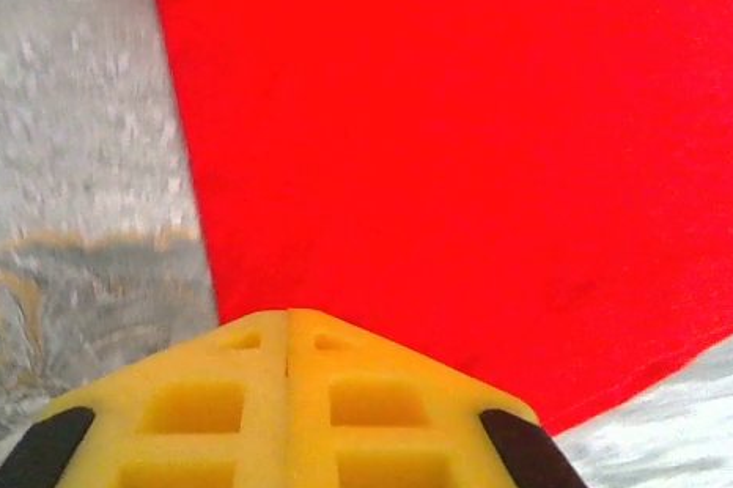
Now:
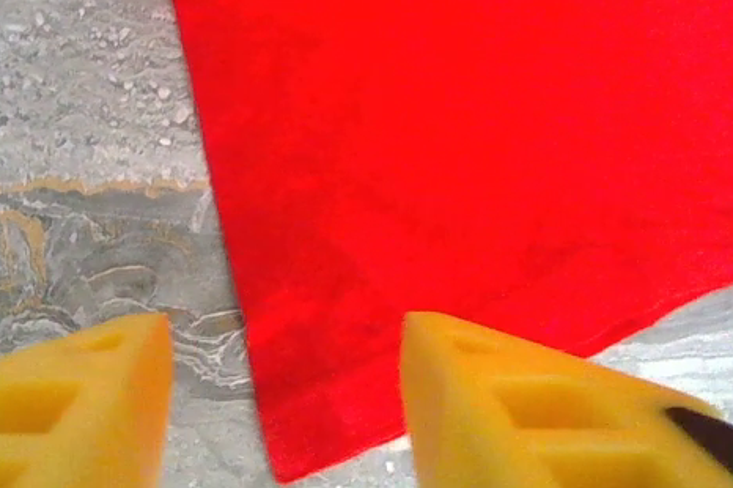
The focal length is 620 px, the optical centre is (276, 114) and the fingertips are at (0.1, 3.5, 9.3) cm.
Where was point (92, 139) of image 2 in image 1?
[90, 184]
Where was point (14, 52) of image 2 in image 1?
[0, 89]
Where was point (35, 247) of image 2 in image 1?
[30, 313]
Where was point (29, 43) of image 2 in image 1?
[16, 77]
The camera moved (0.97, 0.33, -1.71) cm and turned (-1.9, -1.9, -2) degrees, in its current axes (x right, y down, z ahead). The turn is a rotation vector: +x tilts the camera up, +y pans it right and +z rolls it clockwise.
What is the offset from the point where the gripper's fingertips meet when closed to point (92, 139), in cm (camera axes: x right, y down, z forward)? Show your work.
Same point in image 1: (90, 184)
Lens distortion: small
Without the rotation = (90, 184) rotated by (1.9, 1.9, 2) degrees = (111, 157)
Disparity in x = 111 - 92 = 19 px
Pixels from centre = 111 - 276 = -165 px
Depth = (focal length × move right - pixels from centre × move ahead) / disparity = (620 × 0.97 - (-165) × (-1.71)) / 19 = (601.4 - 282.15) / 19 = 319.25 / 19 = 16.8 cm
Right of the camera = (x - centre x) × depth / focal length = (92 - 276) × 16.8 / 620 = -5.0 cm
Down from the camera = (y - centre y) × depth / focal length = (139 - 114) × 16.8 / 620 = 0.7 cm
Offset = (right, down, depth) - fingertips = (-5.0, 0.7, 16.8) - (0.1, 3.5, 9.3) = (-5.1, -2.8, 7.5) cm
Between the fingers? no
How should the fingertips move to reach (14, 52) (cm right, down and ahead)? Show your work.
Same point in image 1: (0, 89)
Lens distortion: small
Without the rotation = (0, 89) rotated by (1.9, 1.9, 2) degrees = (25, 60)
Disparity in x = 25 - 14 = 11 px
Pixels from centre = 25 - 276 = -251 px
Depth = (focal length × move right - pixels from centre × move ahead) / disparity = (620 × 0.97 - (-251) × (-1.71)) / 11 = (601.4 - 429.21) / 11 = 172.19 / 11 = 15.7 cm
Right of the camera = (x - centre x) × depth / focal length = (14 - 276) × 15.7 / 620 = -6.6 cm
Down from the camera = (y - centre y) × depth / focal length = (52 - 114) × 15.7 / 620 = -1.6 cm
Offset = (right, down, depth) - fingertips = (-6.6, -1.6, 15.7) - (0.1, 3.5, 9.3) = (-6.7, -5.1, 6.4) cm
Between the fingers? no
